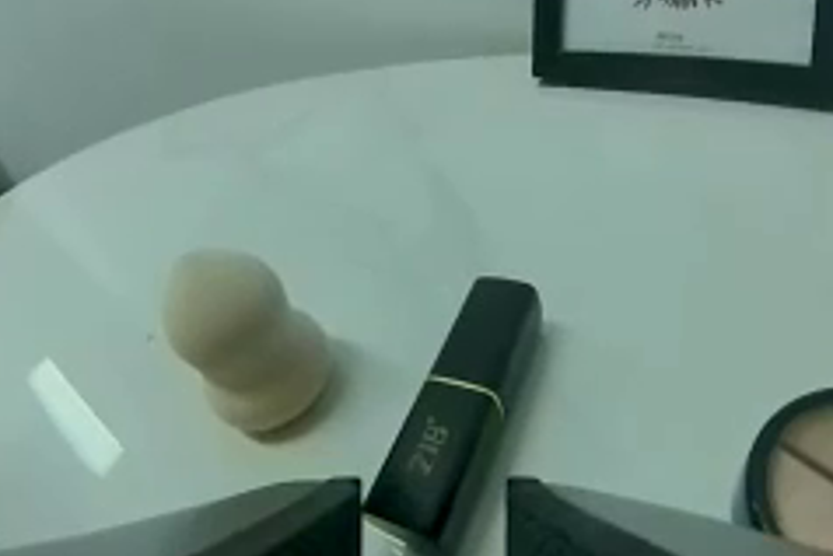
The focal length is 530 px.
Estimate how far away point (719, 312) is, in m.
0.145
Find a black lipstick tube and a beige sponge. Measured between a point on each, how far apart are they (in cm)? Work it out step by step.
Black lipstick tube: pixel (460, 403), depth ≈ 12.2 cm
Beige sponge: pixel (243, 344), depth ≈ 13.3 cm
Difference in the image plane ≈ 5.7 cm
Depth difference = 13.3 − 12.2 = 1.1 cm
Distance = √(difference in the image plane² + depth difference²) = √(5.7² + 1.1²) = 5.8 cm
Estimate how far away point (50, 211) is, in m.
0.346
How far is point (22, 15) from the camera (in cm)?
82.4
